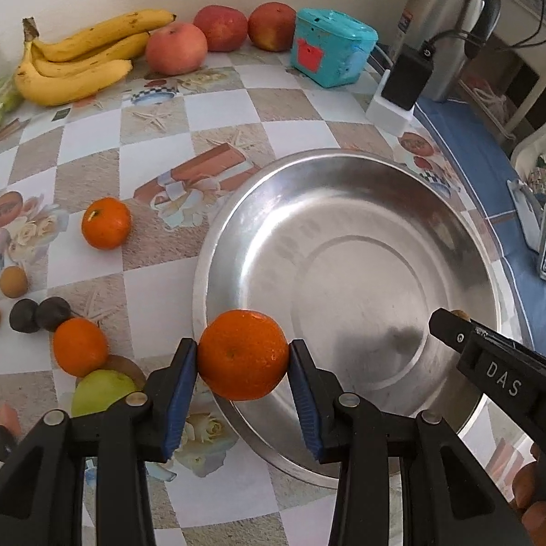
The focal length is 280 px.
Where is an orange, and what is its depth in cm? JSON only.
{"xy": [243, 349], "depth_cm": 10.4}
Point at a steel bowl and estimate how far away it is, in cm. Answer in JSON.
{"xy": [338, 245], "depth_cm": 20.2}
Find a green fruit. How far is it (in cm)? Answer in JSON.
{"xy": [102, 386], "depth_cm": 13.1}
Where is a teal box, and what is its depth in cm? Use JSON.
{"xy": [332, 45], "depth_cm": 21.9}
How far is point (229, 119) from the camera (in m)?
0.242
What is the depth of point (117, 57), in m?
0.251
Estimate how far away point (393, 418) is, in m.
0.067
